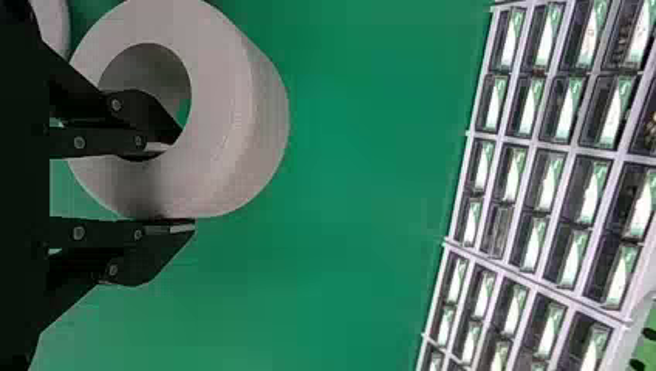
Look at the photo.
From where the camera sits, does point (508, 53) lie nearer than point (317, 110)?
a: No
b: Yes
a: No
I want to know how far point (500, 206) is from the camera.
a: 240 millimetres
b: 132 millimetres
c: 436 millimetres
c: 436 millimetres
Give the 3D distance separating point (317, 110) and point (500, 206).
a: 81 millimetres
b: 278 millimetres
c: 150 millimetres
b: 278 millimetres
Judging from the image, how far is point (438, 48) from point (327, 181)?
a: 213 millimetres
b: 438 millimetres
a: 213 millimetres
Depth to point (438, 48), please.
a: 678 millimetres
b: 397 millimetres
b: 397 millimetres
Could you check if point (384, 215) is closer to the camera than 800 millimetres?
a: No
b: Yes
b: Yes
